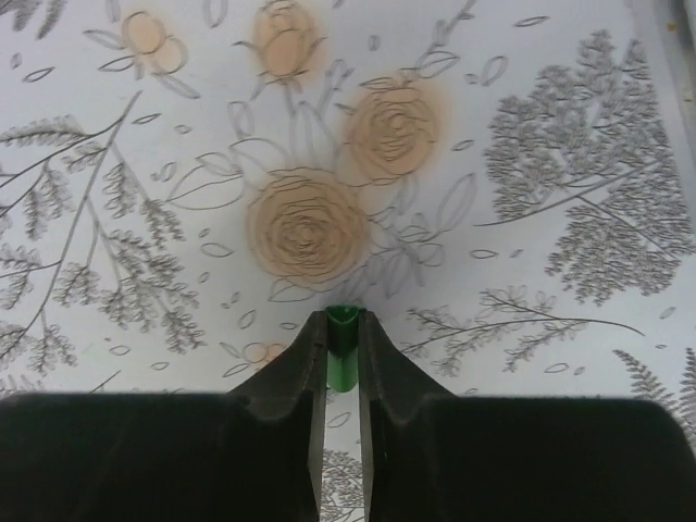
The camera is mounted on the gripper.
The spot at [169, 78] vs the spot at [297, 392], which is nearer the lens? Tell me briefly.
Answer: Should be the spot at [297, 392].
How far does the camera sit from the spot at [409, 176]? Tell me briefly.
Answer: Somewhere near 0.133 m.
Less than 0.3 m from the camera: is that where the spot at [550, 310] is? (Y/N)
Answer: Y
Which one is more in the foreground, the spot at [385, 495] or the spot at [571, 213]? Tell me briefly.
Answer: Should be the spot at [385, 495].
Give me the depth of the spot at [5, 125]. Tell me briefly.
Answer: 0.124 m.
